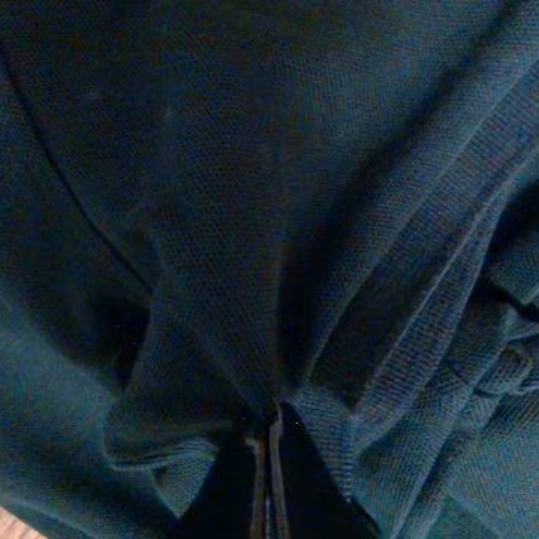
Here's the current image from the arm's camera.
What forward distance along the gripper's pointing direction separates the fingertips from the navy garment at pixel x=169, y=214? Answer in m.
0.016 m

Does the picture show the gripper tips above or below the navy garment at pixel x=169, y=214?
Below

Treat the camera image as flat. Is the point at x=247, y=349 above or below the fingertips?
Above

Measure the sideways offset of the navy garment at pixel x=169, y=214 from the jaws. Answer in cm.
Left: 1.8 cm

